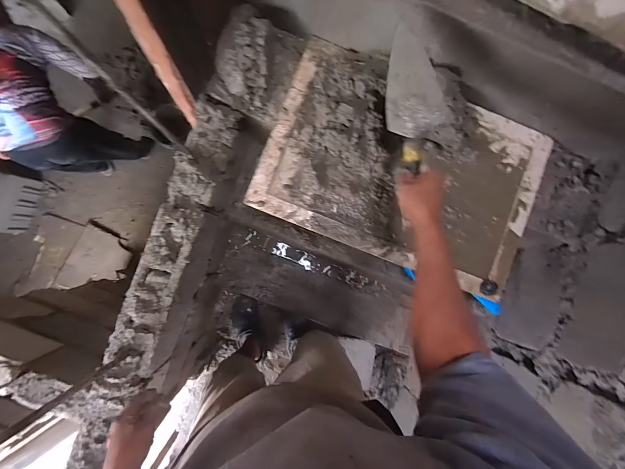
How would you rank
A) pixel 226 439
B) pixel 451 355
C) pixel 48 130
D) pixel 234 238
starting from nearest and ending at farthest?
pixel 226 439
pixel 451 355
pixel 234 238
pixel 48 130

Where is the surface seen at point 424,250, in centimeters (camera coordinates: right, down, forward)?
(16.6, 2.4, 47.1)

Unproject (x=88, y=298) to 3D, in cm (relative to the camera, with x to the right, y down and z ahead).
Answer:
(-130.4, 37.2, 183.6)

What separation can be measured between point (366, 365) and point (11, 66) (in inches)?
74.00

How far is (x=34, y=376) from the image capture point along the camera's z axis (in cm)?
88.5

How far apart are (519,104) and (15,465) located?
9.609ft

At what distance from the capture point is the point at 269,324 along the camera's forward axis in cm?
130.1

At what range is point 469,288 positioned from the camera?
0.733 m

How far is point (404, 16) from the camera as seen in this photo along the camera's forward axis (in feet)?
2.005

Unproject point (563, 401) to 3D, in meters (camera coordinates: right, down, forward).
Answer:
(0.533, 0.354, 0.671)

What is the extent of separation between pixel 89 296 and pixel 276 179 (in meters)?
1.733

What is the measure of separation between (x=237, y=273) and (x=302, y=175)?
56.8cm

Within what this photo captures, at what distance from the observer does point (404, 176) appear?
51.8cm

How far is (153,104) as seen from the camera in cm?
235.7

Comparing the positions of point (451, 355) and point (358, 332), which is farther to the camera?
point (358, 332)

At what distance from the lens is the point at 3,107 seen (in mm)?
1355

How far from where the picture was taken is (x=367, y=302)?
1180mm

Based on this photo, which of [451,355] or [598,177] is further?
[598,177]

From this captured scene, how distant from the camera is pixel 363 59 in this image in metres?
0.736

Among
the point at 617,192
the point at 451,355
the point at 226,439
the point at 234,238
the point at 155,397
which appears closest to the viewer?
the point at 226,439

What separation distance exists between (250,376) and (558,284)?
2.624 ft

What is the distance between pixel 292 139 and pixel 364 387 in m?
1.029

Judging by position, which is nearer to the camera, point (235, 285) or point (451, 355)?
point (451, 355)
